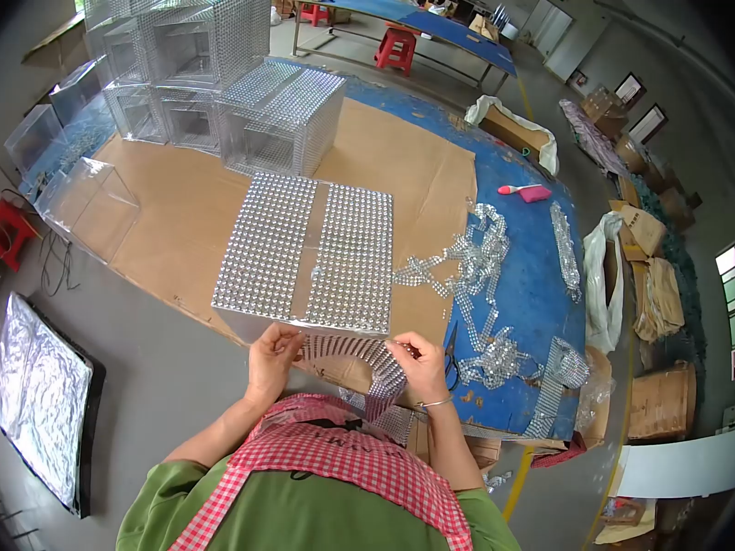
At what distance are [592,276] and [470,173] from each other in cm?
71.0

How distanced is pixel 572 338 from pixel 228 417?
101.9cm

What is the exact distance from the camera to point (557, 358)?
72.4 centimetres

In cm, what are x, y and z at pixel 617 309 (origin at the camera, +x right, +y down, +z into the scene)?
(117.9, 15.3, 92.8)

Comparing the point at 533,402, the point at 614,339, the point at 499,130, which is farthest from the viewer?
the point at 499,130

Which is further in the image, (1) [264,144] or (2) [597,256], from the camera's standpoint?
(2) [597,256]

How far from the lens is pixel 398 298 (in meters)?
0.703

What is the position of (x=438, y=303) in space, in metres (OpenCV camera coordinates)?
(0.186, 0.073, 0.724)

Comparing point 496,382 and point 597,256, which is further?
point 597,256

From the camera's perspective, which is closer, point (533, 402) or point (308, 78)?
point (308, 78)

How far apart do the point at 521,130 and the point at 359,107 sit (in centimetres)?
103.6

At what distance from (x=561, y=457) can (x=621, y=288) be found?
799mm

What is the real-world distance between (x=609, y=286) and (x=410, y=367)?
3.949 feet

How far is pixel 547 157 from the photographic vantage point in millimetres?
1296

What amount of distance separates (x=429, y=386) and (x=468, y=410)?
37.8 cm

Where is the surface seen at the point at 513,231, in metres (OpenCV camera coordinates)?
(0.515, -0.158, 0.897)

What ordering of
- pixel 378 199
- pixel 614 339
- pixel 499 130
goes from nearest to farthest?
pixel 378 199 → pixel 614 339 → pixel 499 130

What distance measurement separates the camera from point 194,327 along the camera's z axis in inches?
41.93

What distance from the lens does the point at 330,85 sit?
1.929 ft

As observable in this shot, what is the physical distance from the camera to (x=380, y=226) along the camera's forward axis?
460mm

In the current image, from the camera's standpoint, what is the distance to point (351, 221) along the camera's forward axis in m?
0.455

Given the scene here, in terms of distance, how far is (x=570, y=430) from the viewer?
2.152ft

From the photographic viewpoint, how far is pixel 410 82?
2.099m
